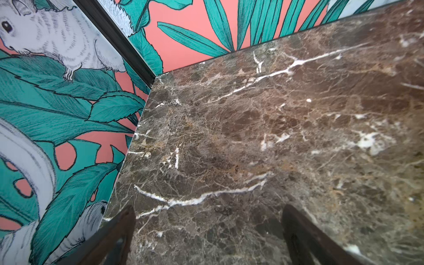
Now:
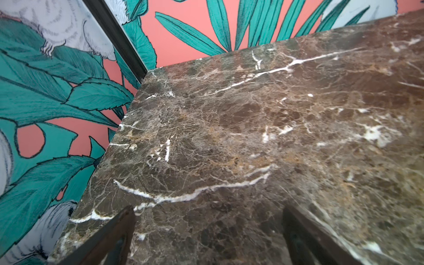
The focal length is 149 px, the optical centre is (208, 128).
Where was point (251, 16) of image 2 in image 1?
[251, 14]
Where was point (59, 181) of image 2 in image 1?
[91, 186]
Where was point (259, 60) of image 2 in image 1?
[260, 62]
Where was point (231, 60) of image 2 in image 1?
[233, 63]
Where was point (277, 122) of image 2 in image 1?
[275, 130]
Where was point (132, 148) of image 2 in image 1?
[146, 156]
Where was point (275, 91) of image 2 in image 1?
[274, 96]
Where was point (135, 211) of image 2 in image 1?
[153, 212]
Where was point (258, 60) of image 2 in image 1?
[259, 62]
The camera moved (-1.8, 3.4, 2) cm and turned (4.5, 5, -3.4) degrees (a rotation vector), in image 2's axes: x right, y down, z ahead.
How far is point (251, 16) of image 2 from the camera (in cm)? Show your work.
Same point in image 1: (251, 14)
Lens distortion: small, but non-square pixels can throw off triangulation
Estimated depth ≈ 33.7 cm
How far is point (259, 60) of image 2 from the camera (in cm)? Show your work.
Same point in image 1: (260, 62)
Lens distortion: small
With the camera's turn undone = (260, 62) rotated by (-4.5, -5, 3.4) degrees = (248, 80)
Disparity in y = 80 - 60 = 20 px
Pixels from centre = 80 - 128 = -48 px
Depth = (focal length * move down - pixels from centre * move ahead) / disparity = (149 * 3.4 - (-48) * 2) / 20 = (506.6 - (-96)) / 20 = 602.6 / 20 = 30.1 cm
